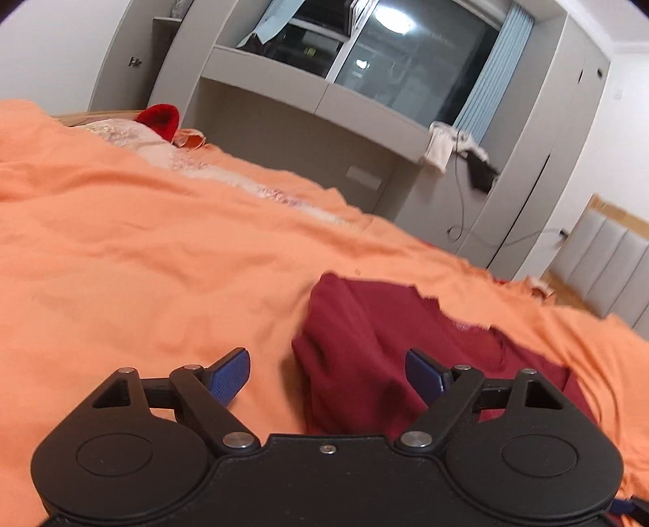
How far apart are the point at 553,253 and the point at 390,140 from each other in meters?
1.38

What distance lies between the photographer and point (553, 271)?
50.12 inches

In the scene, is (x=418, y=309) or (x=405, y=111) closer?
(x=418, y=309)

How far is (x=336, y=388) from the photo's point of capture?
6.57 inches

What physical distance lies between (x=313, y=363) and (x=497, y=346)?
0.32m

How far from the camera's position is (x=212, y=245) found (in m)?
0.28

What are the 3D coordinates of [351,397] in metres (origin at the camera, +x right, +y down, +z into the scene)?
(0.011, 0.065, 0.162)

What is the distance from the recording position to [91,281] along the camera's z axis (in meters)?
0.17

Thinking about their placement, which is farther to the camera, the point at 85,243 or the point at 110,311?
the point at 85,243

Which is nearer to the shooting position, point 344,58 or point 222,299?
point 222,299

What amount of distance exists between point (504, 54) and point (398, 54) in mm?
866

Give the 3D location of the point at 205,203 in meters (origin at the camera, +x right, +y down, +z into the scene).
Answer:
(-0.147, -0.090, 0.326)

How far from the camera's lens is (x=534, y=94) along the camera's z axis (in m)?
1.34

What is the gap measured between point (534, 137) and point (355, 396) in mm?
2037

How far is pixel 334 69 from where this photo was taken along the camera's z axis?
1.83m

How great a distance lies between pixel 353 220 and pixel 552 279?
1.11 meters

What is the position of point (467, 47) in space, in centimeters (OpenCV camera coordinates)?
(116.6, -200.6, 184.3)

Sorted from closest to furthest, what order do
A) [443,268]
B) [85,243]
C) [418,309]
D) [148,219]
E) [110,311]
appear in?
[110,311]
[85,243]
[148,219]
[418,309]
[443,268]

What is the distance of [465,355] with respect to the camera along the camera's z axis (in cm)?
30.8

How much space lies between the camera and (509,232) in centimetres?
172.5

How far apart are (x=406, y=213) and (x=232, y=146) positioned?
51.40 inches

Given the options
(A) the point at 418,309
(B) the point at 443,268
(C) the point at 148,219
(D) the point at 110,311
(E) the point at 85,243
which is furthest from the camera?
(B) the point at 443,268

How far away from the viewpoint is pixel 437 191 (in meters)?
1.60
